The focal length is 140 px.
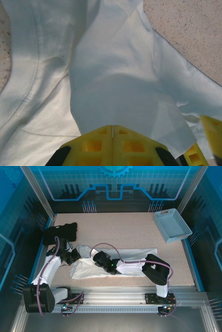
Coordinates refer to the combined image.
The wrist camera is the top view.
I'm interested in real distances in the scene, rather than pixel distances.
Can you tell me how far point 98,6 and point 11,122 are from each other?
0.155 metres

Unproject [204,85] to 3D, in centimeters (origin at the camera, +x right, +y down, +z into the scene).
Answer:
(21.5, 0.6, 30.9)

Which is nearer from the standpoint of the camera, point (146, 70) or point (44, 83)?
point (44, 83)

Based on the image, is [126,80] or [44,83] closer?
[44,83]

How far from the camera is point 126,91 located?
18.2 centimetres

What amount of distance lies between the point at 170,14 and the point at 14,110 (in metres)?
0.262

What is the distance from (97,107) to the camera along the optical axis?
153 millimetres

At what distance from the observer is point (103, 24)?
145 millimetres

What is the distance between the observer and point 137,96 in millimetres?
191

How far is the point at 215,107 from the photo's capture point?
354 mm

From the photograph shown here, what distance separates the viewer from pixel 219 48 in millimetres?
330

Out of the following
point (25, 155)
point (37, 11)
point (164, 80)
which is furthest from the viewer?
point (164, 80)

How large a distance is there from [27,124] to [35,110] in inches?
0.66

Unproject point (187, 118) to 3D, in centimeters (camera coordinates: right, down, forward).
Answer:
(17.3, 8.1, 30.2)

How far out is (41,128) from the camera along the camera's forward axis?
162mm

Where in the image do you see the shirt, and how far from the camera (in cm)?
[114,79], 17.1 cm

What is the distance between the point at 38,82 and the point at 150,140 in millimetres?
132

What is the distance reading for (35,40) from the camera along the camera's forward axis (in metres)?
0.138
